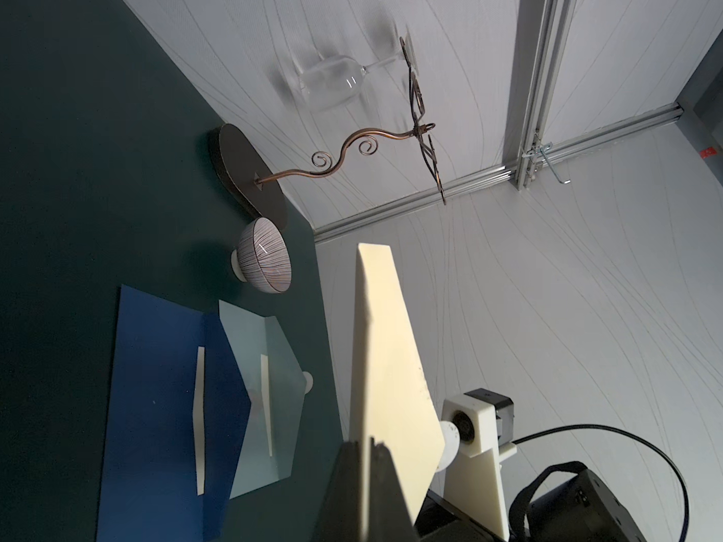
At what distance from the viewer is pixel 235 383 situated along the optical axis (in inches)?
14.80

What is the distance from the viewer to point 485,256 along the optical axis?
33.07 inches

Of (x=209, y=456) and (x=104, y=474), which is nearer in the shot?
(x=104, y=474)

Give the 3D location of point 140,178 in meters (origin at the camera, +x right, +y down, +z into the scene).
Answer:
(-0.244, -0.096, 0.382)

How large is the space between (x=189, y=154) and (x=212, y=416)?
13.07 inches

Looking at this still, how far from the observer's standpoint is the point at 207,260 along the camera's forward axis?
0.46 m

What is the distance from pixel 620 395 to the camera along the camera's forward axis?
2.188ft

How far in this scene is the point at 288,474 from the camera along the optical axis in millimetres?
492

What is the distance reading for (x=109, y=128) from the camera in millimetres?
359

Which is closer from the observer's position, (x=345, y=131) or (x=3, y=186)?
(x=3, y=186)

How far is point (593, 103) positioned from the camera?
2.437 feet

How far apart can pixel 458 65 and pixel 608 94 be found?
0.37 m

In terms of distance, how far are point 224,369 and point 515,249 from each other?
70.2 cm

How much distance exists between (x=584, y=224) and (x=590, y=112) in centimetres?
23.4

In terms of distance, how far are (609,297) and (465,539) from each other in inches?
27.36

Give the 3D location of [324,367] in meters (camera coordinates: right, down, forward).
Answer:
(-0.080, 0.198, 0.755)

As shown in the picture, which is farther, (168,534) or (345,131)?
(345,131)

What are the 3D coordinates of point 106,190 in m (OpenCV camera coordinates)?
(-0.247, -0.073, 0.335)

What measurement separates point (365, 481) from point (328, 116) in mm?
671

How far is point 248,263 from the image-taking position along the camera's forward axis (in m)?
0.48

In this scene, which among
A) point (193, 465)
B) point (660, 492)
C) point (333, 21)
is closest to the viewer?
point (193, 465)

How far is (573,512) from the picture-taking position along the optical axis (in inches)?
9.58

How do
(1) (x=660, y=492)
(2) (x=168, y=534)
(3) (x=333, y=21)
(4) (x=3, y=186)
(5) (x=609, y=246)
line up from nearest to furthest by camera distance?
(4) (x=3, y=186) → (2) (x=168, y=534) → (3) (x=333, y=21) → (1) (x=660, y=492) → (5) (x=609, y=246)
